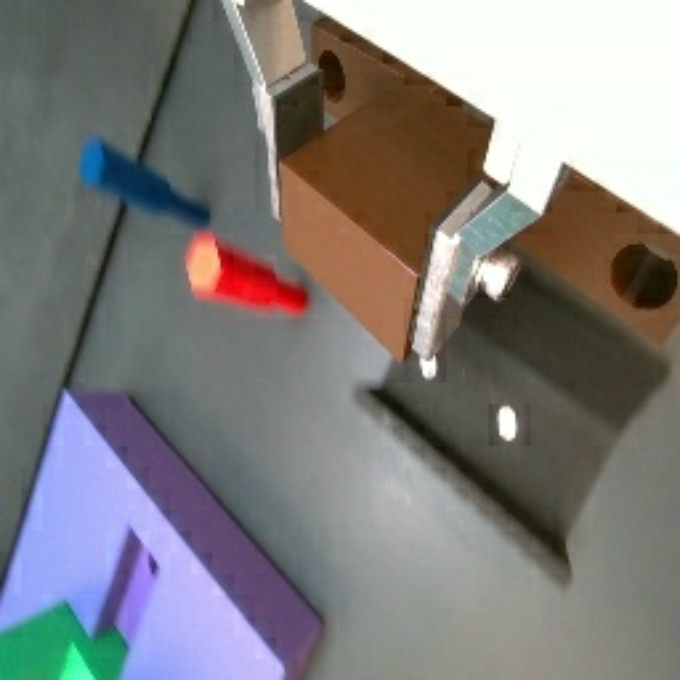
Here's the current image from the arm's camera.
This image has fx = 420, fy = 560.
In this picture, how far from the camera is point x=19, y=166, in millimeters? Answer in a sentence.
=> The distance between the lens and point x=19, y=166 is 342 millimeters.
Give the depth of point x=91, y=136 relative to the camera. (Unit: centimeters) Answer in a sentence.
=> From the lens, point x=91, y=136 is about 35.5 centimeters away.
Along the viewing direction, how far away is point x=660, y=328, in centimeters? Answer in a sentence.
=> Looking through the camera, point x=660, y=328 is about 14.9 centimeters away.
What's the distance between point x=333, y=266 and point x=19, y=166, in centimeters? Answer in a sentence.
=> The distance from point x=333, y=266 to point x=19, y=166 is 33.5 centimeters.
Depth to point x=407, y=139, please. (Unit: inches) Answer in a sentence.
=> In this image, the depth of point x=407, y=139 is roughly 6.3 inches.
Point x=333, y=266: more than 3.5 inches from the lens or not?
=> Yes
